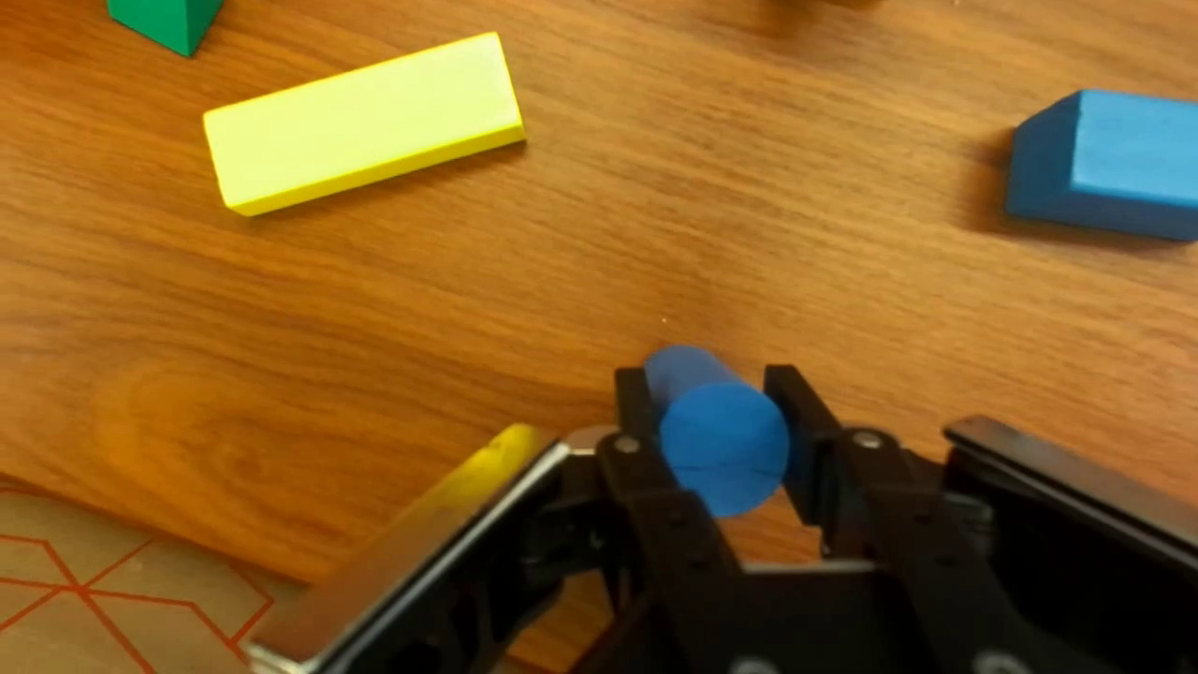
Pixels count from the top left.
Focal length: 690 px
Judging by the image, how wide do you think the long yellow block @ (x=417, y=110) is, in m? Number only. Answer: 0.032
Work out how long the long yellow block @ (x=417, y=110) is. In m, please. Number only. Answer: 0.093
